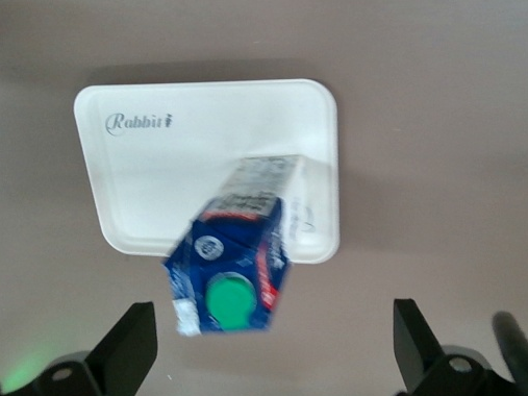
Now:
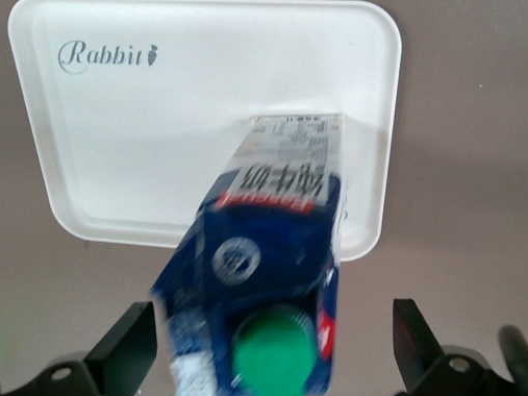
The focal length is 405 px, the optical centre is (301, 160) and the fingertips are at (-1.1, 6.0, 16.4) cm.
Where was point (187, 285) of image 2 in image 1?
[180, 260]
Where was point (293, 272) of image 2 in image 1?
[239, 254]
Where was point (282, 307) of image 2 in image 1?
[233, 273]
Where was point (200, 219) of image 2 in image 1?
[190, 225]
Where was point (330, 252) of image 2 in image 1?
[278, 248]
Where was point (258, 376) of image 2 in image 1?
[219, 311]
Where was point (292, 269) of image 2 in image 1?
[240, 251]
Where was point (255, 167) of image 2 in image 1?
[228, 194]
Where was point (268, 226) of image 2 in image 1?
[228, 230]
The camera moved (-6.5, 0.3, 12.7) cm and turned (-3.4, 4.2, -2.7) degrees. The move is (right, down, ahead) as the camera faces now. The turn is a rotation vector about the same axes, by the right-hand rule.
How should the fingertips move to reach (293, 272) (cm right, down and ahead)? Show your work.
Match in image 1: (239, 254)
Lens distortion: small
Corrected for the turn = (239, 254) rotated by (3.4, -4.2, 2.7) degrees = (205, 226)
Disparity in x = 205 − 293 = -88 px
Pixels from centre = 205 − 301 = -96 px
Depth = (focal length × move right − pixels from centre × move ahead) / disparity = (405 × (-6.5) − (-96) × 12.7) / (-88) = (-2632.5 − (-1219.2)) / (-88) = -1413.3 / (-88) = 16.1 cm
Right of the camera = (x − centre x) × depth / focal length = (293 − 301) × 16.1 / 405 = -0.3 cm
Down from the camera = (y − centre y) × depth / focal length = (272 − 160) × 16.1 / 405 = 4.5 cm
Offset = (right, down, depth) − fingertips = (-0.3, 4.5, 16.1) − (-1.1, 6.0, 16.4) = (0.8, -1.5, -0.3) cm
Is that point where the fingertips would close? maybe
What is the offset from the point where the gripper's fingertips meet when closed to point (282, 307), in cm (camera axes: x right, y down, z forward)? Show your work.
Match in image 1: (233, 273)
Lens distortion: small
Corrected for the turn = (233, 273) rotated by (3.4, -4.2, 2.7) degrees = (199, 245)
Disparity in x = 199 − 282 = -83 px
Pixels from centre = 199 − 301 = -102 px
Depth = (focal length × move right − pixels from centre × move ahead) / disparity = (405 × (-6.5) − (-102) × 12.7) / (-83) = (-2632.5 − (-1295.4)) / (-83) = -1337.1 / (-83) = 16.1 cm
Right of the camera = (x − centre x) × depth / focal length = (282 − 301) × 16.1 / 405 = -0.8 cm
Down from the camera = (y − centre y) × depth / focal length = (307 − 160) × 16.1 / 405 = 5.8 cm
Offset = (right, down, depth) − fingertips = (-0.8, 5.8, 16.1) − (-1.1, 6.0, 16.4) = (0.3, -0.2, -0.3) cm
Is that point where the fingertips would close? yes
